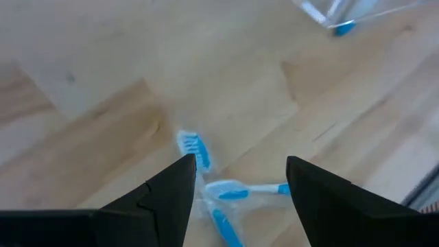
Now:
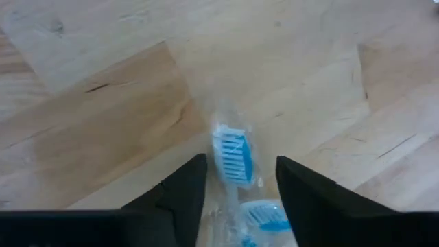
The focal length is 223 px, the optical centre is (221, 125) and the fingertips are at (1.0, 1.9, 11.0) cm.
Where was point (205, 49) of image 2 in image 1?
[171, 79]
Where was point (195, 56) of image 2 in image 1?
[165, 85]
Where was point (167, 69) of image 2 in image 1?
[146, 97]
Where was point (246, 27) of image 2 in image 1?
[199, 60]
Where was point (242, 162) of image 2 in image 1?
[199, 154]
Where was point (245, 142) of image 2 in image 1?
[200, 140]
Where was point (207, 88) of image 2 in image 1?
[174, 106]
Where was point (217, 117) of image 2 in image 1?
[182, 125]
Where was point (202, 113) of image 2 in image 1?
[172, 124]
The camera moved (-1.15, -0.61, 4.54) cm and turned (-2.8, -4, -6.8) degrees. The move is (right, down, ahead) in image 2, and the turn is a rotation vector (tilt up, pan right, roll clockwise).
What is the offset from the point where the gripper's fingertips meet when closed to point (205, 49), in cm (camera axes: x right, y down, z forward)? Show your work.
Same point in image 1: (171, 79)
Lens distortion: small
With the camera's turn undone = (171, 79) rotated by (2.8, 4, 6.8) degrees = (193, 63)
Disparity in y = 63 - 49 = 14 px
Pixels from centre = 63 - 125 = -62 px
Depth = (focal length * move down - pixels from centre * move ahead) / disparity = (223 * (-0.61) - (-62) * 4.54) / 14 = (-136.03 - (-281.48)) / 14 = 145.45 / 14 = 10.4 cm
Right of the camera = (x - centre x) * depth / focal length = (205 - 221) * 10.4 / 223 = -0.7 cm
Down from the camera = (y - centre y) * depth / focal length = (49 - 125) * 10.4 / 223 = -3.5 cm
From the fingertips = (right, down, depth) - fingertips = (-0.7, -3.5, 10.4) - (1.0, 1.9, 11.0) = (-1.7, -5.4, -0.6) cm
Is that point where the fingertips would close? no
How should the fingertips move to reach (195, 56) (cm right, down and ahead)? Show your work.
Same point in image 1: (165, 85)
Lens distortion: small
With the camera's turn undone = (165, 85) rotated by (2.8, 4, 6.8) degrees = (186, 69)
Disparity in y = 69 - 56 = 13 px
Pixels from centre = 69 - 125 = -56 px
Depth = (focal length * move down - pixels from centre * move ahead) / disparity = (223 * (-0.61) - (-56) * 4.54) / 13 = (-136.03 - (-254.24)) / 13 = 118.21 / 13 = 9.1 cm
Right of the camera = (x - centre x) * depth / focal length = (195 - 221) * 9.1 / 223 = -1.1 cm
Down from the camera = (y - centre y) * depth / focal length = (56 - 125) * 9.1 / 223 = -2.8 cm
From the fingertips = (right, down, depth) - fingertips = (-1.1, -2.8, 9.1) - (1.0, 1.9, 11.0) = (-2.1, -4.7, -1.9) cm
Is that point where the fingertips would close? no
